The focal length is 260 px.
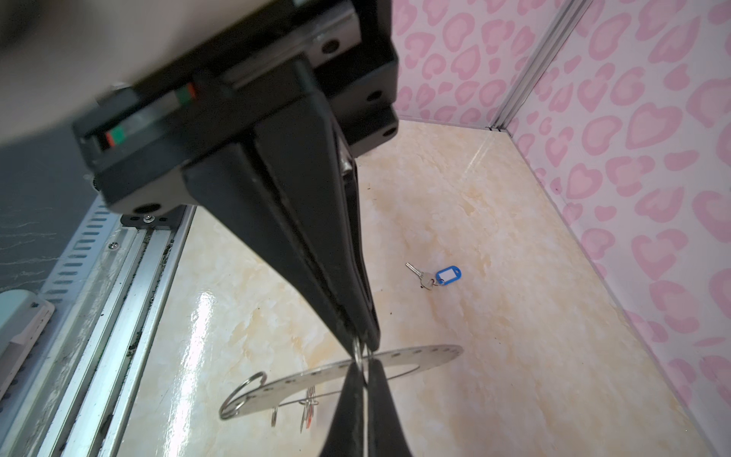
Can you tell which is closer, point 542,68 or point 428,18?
point 428,18

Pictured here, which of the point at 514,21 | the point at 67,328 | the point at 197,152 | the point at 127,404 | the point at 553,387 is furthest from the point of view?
the point at 514,21

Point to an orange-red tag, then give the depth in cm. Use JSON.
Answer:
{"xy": [308, 423], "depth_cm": 27.8}

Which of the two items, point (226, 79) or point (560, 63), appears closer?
point (226, 79)

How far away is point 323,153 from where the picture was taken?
0.236 ft

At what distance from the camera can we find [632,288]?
0.456 metres

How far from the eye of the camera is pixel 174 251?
1.154 ft

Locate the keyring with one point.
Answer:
(427,354)

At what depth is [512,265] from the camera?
1.489 feet

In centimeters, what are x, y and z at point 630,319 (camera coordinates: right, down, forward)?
(47.4, 14.9, 45.3)

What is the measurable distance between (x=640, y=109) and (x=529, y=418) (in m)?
0.523

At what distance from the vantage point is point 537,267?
0.462 metres

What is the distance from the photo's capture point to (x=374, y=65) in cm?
8.8

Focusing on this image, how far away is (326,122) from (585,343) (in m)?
0.518

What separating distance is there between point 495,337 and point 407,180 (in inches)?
11.83

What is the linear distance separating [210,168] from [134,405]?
324 millimetres

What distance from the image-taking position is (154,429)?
0.253 meters

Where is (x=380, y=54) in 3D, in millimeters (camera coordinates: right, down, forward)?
(6, -56, 87)

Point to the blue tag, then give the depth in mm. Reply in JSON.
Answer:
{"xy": [448, 275], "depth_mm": 413}

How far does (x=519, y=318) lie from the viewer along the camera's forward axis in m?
0.397
